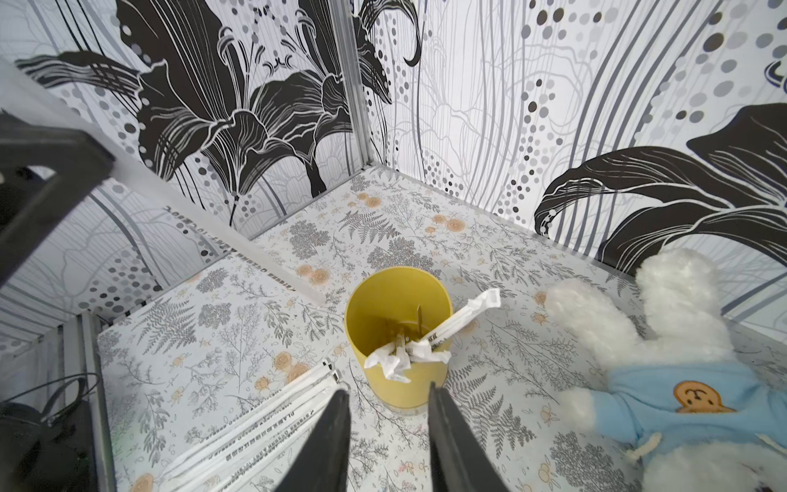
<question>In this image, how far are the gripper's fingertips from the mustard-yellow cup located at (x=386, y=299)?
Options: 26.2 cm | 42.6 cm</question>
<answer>26.2 cm</answer>
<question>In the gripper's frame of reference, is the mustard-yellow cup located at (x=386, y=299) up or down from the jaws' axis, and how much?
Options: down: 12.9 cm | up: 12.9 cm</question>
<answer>down: 12.9 cm</answer>
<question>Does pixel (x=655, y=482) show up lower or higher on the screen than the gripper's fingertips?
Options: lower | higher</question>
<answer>lower</answer>
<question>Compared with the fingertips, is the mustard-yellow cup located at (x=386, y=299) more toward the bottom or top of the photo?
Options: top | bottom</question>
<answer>top</answer>
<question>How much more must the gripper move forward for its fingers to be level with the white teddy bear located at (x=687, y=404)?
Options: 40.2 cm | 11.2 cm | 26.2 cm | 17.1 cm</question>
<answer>11.2 cm</answer>
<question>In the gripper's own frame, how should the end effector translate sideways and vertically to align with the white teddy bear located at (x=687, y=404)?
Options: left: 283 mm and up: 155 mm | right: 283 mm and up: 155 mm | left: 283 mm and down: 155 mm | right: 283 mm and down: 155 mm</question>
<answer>right: 283 mm and down: 155 mm</answer>
